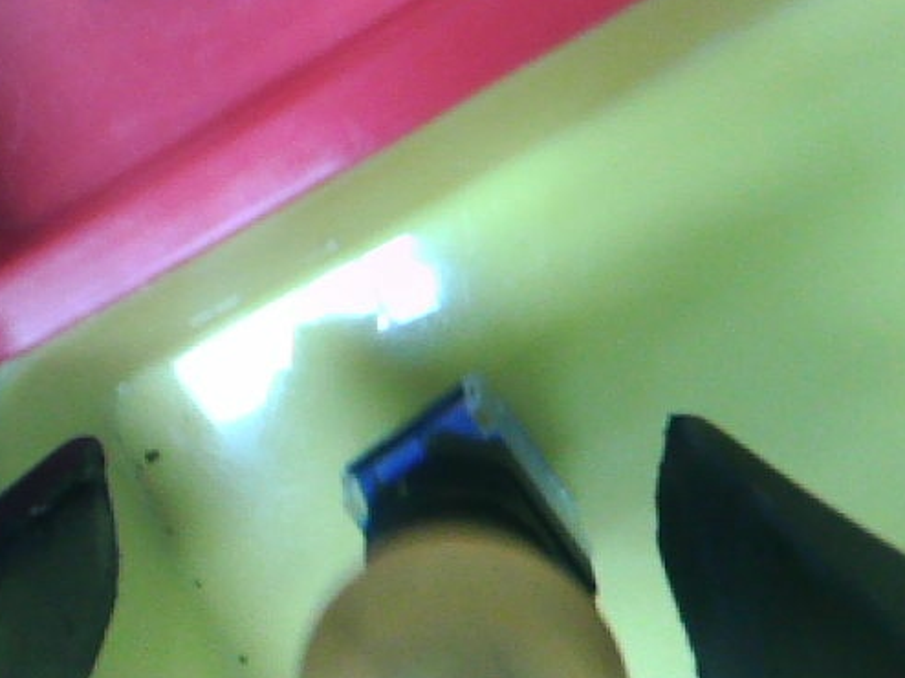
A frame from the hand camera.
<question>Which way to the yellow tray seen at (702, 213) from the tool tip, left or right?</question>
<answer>Should be right.</answer>
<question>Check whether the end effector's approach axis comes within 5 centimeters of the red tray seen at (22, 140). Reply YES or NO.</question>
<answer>NO.</answer>
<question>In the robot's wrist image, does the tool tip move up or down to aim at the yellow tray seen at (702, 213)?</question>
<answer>That's a move up.</answer>
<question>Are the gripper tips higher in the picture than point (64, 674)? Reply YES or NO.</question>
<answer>YES.</answer>
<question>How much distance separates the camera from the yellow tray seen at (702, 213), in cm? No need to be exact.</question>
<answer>I'd say 17 centimeters.</answer>
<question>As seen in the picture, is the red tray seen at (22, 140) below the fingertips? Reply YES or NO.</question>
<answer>NO.</answer>
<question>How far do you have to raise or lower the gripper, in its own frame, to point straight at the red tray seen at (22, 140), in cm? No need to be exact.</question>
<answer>You'd move 3 centimeters up.</answer>
